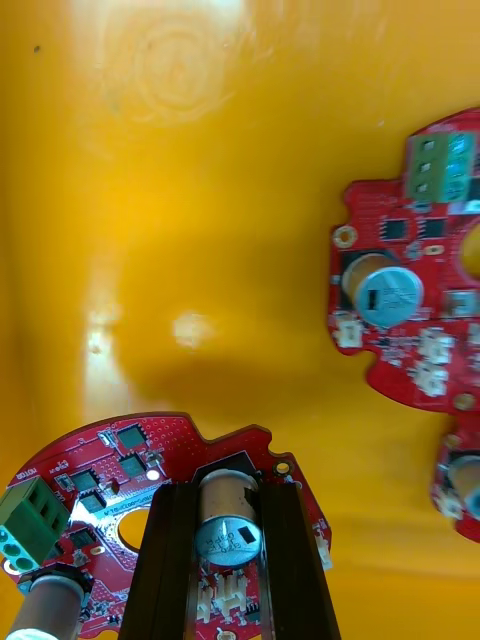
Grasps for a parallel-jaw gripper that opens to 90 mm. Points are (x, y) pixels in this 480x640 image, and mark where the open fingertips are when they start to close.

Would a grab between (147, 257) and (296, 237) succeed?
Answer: No

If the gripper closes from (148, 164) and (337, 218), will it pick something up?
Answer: No

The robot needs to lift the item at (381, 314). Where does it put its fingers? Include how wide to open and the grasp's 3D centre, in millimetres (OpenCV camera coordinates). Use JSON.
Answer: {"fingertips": [[320, 332], [428, 229]], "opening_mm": 39, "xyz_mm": [39, -7, 108]}

